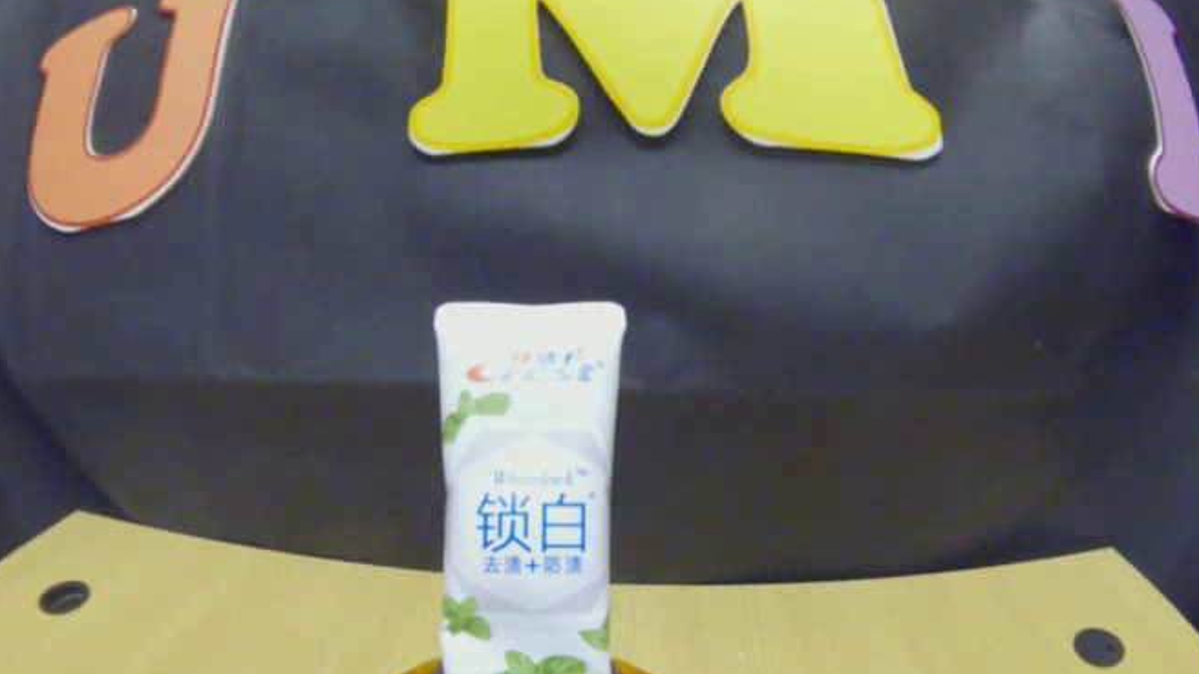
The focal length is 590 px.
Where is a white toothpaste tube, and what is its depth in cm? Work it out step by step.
Pixel: (523, 355)
Edge pixels: (445, 590), (607, 590)
Size in pixels = 607 - 445 = 162 px
True size ~ 3.3 cm
Distance = focal length * true size / size in pixels = 590 * 3.3 / 162 = 12.0 cm
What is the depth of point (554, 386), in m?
0.118
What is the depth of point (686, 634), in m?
0.357
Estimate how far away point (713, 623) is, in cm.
36.6
